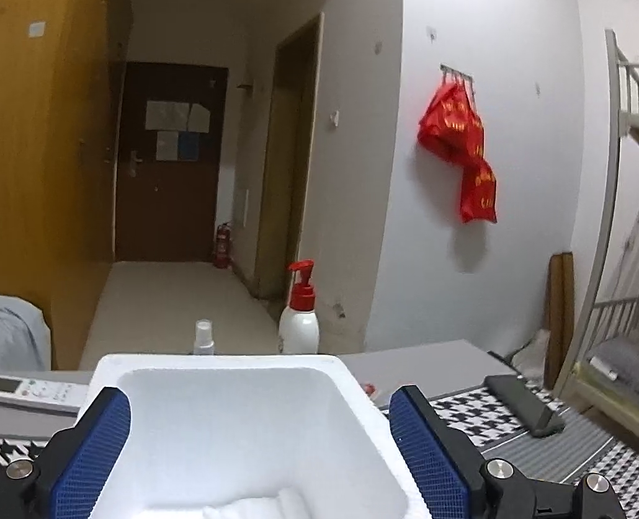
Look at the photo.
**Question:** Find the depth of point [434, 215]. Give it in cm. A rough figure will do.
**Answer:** ~161 cm

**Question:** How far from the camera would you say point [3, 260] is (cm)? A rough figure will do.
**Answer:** ~102 cm

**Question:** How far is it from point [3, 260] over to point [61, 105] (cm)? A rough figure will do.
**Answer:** ~64 cm

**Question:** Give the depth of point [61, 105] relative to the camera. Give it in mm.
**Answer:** ~1141 mm

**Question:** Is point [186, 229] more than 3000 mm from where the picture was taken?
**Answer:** yes

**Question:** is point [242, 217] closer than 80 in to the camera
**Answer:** no

